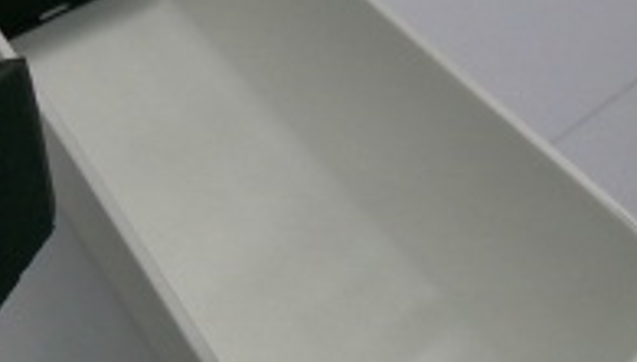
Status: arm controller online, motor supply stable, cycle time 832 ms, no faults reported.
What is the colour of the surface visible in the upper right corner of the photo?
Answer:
The surface in the upper right corner is a pale greyish lavender.
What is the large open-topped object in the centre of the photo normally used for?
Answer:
Holding or storing items
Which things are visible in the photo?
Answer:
An open container, dark gripper parts, a pale surface
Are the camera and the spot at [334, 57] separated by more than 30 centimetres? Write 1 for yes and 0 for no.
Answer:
0
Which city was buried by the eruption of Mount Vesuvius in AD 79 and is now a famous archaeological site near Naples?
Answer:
The city was Pompeii.
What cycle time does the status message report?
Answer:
The reported cycle time is 832 ms.
